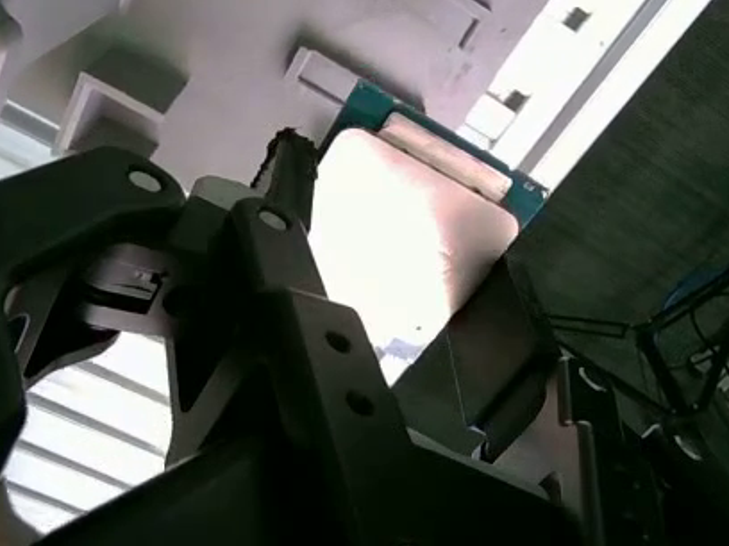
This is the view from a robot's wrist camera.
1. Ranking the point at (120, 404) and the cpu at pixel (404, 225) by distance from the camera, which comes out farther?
The point at (120, 404).
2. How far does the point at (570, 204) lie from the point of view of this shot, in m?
1.254 meters.
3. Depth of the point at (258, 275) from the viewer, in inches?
3.8 inches.
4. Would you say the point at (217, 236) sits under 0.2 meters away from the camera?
Yes.
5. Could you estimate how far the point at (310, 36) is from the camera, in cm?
28.3 centimeters.
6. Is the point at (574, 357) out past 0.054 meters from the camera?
Yes.
